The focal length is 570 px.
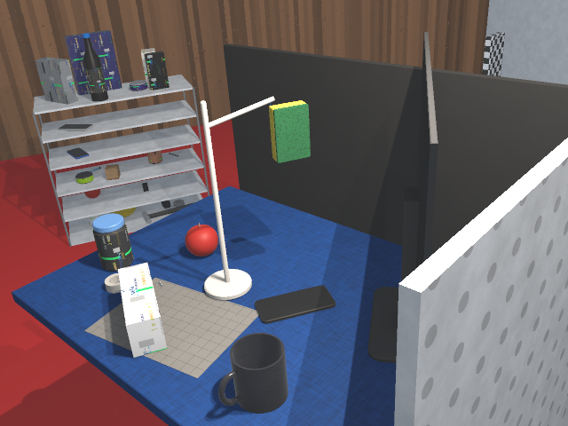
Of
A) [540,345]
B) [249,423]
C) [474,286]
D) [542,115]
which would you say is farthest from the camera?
[542,115]

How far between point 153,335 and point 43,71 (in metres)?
2.00

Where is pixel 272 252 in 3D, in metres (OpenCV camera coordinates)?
(-0.027, 0.095, 1.357)

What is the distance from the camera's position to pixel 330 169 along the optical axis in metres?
1.48

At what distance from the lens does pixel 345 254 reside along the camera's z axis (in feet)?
4.36

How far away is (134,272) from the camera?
3.850ft

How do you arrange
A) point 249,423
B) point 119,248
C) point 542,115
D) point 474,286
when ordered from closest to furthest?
point 474,286 < point 249,423 < point 542,115 < point 119,248

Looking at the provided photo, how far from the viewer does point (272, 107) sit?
42.89 inches

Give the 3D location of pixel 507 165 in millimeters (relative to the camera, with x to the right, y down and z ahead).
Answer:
(449, -96, 1142)

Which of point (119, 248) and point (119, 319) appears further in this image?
point (119, 248)

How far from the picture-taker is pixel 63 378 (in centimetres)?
202.5

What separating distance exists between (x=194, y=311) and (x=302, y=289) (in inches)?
8.99

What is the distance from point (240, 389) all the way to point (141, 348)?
245 mm

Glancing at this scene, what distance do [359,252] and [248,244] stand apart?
0.27 metres

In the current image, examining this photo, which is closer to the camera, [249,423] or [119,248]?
[249,423]

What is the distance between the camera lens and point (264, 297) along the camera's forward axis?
3.931 ft

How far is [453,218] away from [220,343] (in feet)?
1.93

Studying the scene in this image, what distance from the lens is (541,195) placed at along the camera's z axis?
61.3 centimetres

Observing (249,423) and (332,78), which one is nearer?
(249,423)

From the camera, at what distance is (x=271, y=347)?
3.146 ft

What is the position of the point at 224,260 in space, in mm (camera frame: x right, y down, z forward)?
(-127, 101, 1204)

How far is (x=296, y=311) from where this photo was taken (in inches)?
44.67

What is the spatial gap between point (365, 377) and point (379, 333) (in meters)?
0.11
